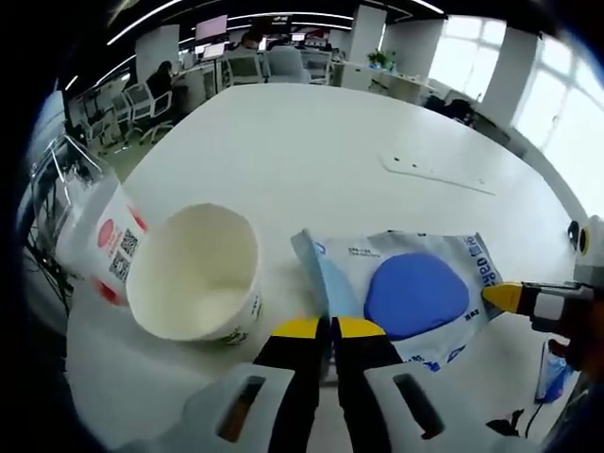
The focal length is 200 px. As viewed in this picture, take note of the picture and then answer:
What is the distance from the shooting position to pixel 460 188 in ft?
0.96

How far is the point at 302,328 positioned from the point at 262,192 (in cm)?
16.8

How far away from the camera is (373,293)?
0.14 meters

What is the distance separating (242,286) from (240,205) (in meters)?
0.10

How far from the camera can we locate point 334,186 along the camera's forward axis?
0.24 meters

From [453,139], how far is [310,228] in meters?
0.59

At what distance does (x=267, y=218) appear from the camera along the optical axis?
0.20 meters

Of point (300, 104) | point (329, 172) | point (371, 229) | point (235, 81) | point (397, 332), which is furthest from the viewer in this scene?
point (235, 81)

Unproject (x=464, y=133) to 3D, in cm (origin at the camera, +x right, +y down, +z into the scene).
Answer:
(58.5, -40.6, 58.6)

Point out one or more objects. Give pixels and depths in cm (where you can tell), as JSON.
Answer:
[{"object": "open paper cup", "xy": [195, 286]}, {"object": "table", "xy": [302, 151], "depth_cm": 28.2}, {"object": "clear packet", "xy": [355, 253]}]

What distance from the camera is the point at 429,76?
8.809 ft

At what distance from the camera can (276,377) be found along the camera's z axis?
2.22 inches

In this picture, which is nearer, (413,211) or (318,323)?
(318,323)

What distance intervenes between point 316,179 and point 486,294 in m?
0.24

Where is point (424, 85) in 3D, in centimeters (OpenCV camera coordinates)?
(151.6, -218.0, 206.3)

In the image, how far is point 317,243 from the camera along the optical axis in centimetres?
15.8

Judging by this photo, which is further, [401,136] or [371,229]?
[401,136]

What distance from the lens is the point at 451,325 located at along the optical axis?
0.13 meters
